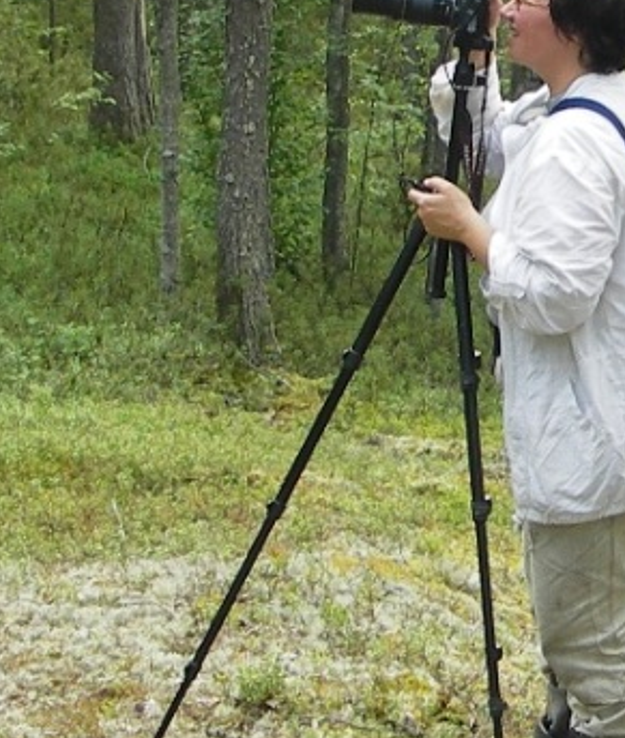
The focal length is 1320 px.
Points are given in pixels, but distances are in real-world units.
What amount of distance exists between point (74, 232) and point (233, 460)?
753 centimetres

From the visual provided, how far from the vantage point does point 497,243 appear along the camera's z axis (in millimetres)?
3131

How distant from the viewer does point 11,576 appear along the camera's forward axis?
225 inches

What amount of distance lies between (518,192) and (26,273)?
10703 mm

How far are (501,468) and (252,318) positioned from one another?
282cm

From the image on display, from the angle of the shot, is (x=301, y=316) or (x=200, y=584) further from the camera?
(x=301, y=316)

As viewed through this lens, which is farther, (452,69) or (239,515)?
(239,515)

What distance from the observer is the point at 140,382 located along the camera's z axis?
400 inches

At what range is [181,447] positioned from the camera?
25.2ft

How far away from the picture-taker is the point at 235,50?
10186mm

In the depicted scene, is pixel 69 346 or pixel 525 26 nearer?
pixel 525 26

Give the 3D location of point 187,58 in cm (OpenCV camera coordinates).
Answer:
(-133, -332, 1392)

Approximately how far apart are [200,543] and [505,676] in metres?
1.79

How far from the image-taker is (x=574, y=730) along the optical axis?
3644mm

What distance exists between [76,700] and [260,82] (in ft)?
21.9

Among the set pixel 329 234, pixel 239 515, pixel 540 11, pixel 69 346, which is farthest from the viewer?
pixel 329 234

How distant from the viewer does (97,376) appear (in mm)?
10341

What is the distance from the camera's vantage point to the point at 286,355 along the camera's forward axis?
456 inches

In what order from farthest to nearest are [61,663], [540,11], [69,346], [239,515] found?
[69,346]
[239,515]
[61,663]
[540,11]

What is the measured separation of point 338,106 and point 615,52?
36.3 ft

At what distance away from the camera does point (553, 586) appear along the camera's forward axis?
3.38m

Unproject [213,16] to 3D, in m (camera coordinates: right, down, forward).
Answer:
(-1.00, -3.57, 13.11)

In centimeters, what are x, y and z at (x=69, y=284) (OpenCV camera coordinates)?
(-242, -85, 1310)
